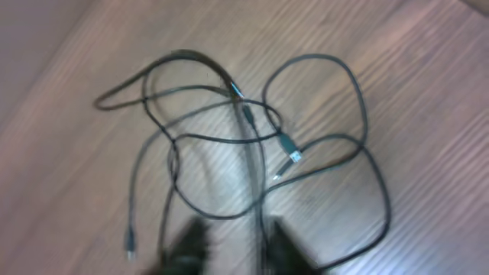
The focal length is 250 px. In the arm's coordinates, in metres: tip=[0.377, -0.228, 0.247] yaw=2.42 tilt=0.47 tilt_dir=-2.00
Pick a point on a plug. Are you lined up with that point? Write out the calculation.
Plug: pixel (290, 153)
Going straight down, the gripper lands at: (270, 165)
Gap right in the image ≈ 0.029 m
Gap up in the image ≈ 0.017 m
Image right, in the arm's axes = (cos(yaw), sin(yaw)) = (cos(2.42), sin(2.42)) = (-0.751, 0.661)
Image up, in the arm's axes = (-sin(yaw), cos(yaw)) = (-0.661, -0.751)
Move = gap right * image right + gap up * image up = 0.029 * (-0.751, 0.661) + 0.017 * (-0.661, -0.751) = (-0.033, 0.006) m
New position = tip + move = (0.377, -0.228) + (-0.033, 0.006) = (0.344, -0.222) m
Length of the move = sqrt((-0.033)^2 + 0.006^2) = 0.034 m
Lined up (within 0.02 m)? 0.034 >= 0.02, so no
